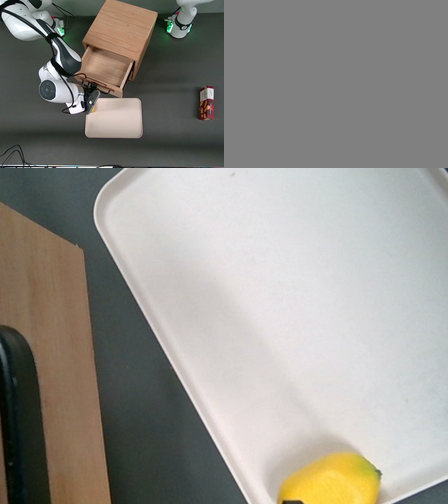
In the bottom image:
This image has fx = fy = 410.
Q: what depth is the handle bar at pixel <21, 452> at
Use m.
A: 0.113
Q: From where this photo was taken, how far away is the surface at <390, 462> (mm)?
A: 340
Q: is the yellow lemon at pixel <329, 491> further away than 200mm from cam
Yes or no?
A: yes
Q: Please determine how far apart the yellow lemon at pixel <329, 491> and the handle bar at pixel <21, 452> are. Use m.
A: 0.253
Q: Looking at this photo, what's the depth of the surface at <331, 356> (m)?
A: 0.358
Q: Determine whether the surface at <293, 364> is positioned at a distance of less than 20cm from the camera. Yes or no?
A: no
